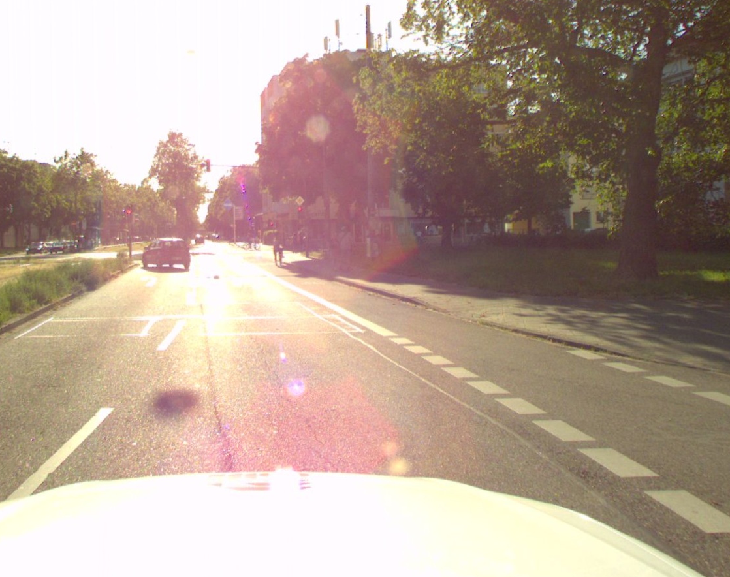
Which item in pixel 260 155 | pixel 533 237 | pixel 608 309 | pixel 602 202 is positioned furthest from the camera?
pixel 533 237

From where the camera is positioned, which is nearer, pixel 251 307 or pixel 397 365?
pixel 397 365

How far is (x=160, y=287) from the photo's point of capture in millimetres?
18149

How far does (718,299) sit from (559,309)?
279 cm

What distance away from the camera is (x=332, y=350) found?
27.5ft

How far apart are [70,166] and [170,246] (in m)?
47.5

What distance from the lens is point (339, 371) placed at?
6924 millimetres

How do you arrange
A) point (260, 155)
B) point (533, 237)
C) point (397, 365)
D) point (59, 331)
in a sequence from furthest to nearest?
point (533, 237) → point (260, 155) → point (59, 331) → point (397, 365)

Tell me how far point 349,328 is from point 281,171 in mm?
30917

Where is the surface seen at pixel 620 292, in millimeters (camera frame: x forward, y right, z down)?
(13937, 4908, 10)

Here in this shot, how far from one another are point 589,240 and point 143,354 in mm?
35740

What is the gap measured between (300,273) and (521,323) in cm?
1675

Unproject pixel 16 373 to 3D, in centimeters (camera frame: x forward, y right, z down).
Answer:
(654, -388, 95)

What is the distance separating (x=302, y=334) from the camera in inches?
381

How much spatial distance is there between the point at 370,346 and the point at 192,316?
4.46m

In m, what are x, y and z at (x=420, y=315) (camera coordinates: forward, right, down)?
(12.00, 0.88, 0.46)

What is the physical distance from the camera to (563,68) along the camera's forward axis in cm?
1324

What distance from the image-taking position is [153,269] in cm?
2890

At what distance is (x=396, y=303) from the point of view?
46.5 feet

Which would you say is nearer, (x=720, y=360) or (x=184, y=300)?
(x=720, y=360)

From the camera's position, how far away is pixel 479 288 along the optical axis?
15915 mm

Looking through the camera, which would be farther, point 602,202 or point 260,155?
point 260,155

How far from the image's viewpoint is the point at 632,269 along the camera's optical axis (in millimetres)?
16719
